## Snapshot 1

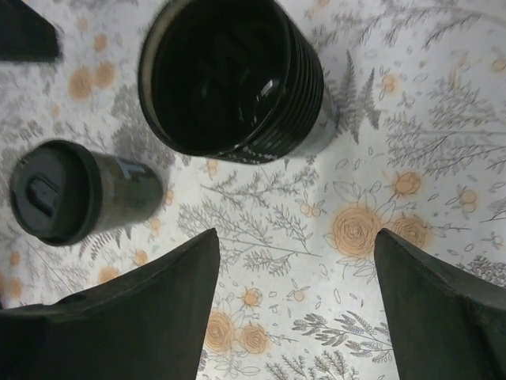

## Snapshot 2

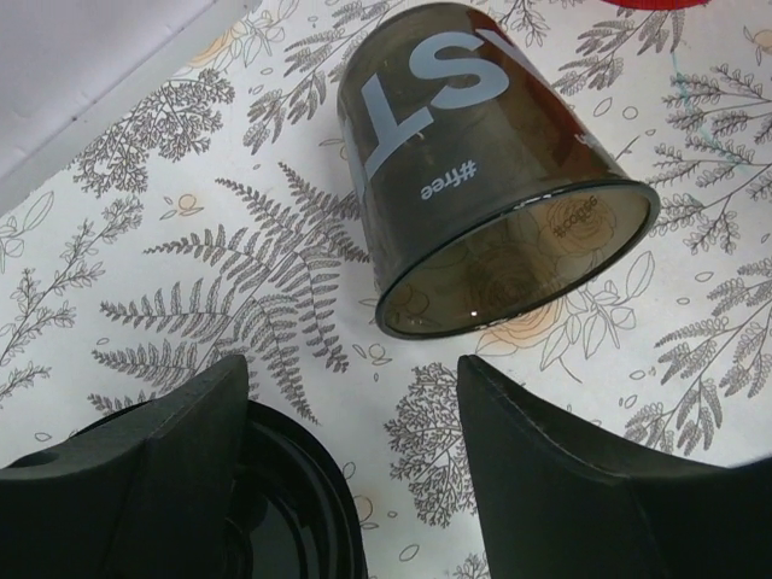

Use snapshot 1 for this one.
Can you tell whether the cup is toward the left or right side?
left
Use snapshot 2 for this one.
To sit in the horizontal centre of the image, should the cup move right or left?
left
